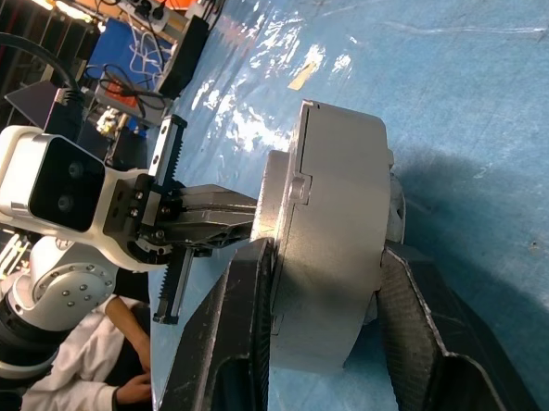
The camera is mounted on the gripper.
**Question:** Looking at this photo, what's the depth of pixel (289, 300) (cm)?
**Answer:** 8.9cm

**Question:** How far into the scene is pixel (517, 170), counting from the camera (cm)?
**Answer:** 11.0cm

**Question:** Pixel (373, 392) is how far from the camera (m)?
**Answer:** 0.116m

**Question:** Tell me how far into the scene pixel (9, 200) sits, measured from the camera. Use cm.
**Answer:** 16.0cm

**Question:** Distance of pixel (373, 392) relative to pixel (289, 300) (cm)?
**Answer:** 5.4cm

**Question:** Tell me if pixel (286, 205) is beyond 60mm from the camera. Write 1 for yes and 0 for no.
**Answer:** 1

